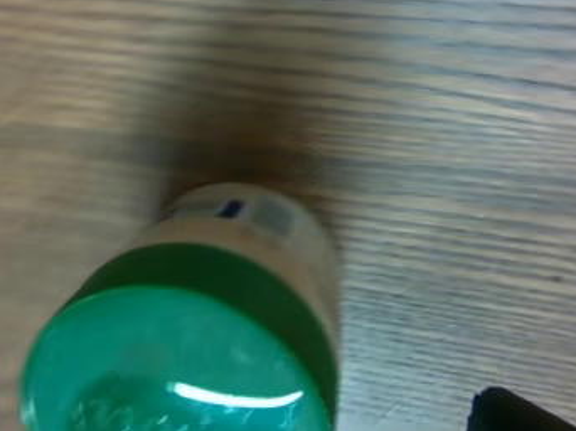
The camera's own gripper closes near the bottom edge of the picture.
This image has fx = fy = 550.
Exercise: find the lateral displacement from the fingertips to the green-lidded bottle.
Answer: 0.6 cm to the left
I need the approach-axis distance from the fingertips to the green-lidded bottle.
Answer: 0.7 cm
